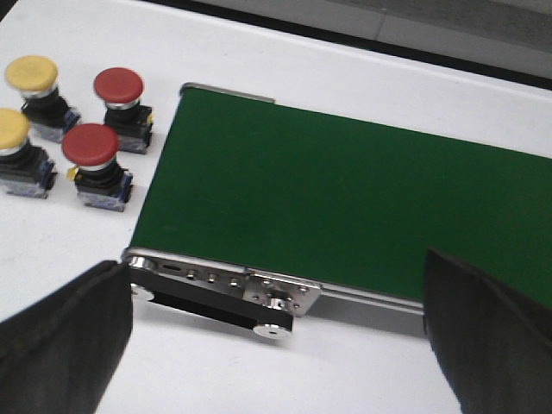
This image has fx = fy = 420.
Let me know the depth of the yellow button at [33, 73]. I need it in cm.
33.3cm.
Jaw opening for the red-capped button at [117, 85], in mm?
36mm.
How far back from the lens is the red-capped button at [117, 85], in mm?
339mm.
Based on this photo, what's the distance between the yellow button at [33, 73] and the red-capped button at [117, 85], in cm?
6.4cm.
